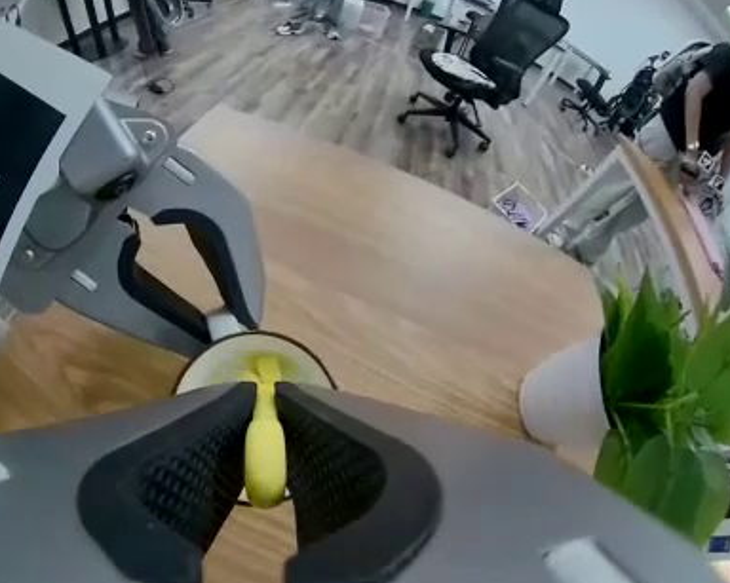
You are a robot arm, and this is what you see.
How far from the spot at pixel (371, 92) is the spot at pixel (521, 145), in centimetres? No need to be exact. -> 140 cm.
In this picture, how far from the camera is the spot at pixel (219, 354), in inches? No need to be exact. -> 5 in.
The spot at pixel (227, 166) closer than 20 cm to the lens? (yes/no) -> No.
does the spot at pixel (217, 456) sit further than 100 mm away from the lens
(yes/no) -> No.
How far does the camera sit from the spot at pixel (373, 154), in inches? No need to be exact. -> 66 in.
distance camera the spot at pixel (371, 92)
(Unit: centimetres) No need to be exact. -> 205 cm.
